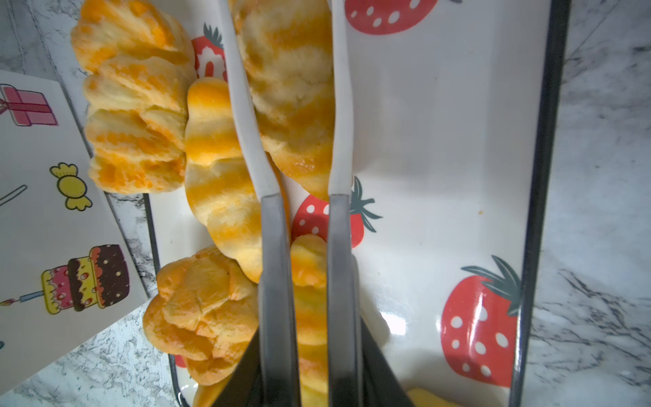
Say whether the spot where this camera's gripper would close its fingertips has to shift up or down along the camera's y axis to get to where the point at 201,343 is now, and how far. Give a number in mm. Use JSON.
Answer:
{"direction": "down", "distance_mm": 46}

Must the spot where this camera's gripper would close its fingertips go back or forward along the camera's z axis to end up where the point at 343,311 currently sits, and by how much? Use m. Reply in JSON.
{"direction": "back", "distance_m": 0.032}

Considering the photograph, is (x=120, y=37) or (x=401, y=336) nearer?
(x=120, y=37)

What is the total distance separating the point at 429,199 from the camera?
0.460 ft

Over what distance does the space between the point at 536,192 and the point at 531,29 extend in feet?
0.245

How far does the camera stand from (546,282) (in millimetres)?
133

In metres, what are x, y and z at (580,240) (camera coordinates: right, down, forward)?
(0.146, 0.023, 0.125)

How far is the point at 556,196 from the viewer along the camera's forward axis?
12.5cm

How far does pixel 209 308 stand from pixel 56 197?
0.550 feet

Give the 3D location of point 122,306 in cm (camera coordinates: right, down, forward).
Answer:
(-17.5, 9.5, 20.7)

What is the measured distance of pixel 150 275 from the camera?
22.5 centimetres

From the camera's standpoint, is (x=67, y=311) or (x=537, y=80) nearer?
(x=537, y=80)

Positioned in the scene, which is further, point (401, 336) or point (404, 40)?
point (401, 336)

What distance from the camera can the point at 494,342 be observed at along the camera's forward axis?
5.40 inches

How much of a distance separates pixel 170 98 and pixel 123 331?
0.257 meters

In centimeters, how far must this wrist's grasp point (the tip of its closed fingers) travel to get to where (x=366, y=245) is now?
7.4

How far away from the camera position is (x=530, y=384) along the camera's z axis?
14.4 cm

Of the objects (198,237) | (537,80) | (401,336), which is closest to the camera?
(537,80)

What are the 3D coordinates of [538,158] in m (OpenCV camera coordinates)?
(0.113, -0.017, 0.115)

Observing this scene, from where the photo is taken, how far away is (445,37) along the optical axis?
0.124 metres

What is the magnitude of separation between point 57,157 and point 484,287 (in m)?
0.342

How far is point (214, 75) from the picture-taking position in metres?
0.168

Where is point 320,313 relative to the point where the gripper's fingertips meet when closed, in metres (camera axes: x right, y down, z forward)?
(0.004, 0.016, 0.042)

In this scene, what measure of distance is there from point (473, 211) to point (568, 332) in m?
0.087

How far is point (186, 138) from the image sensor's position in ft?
0.480

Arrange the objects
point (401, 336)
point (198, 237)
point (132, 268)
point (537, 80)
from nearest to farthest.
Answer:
1. point (537, 80)
2. point (401, 336)
3. point (198, 237)
4. point (132, 268)

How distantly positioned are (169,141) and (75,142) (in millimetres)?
145
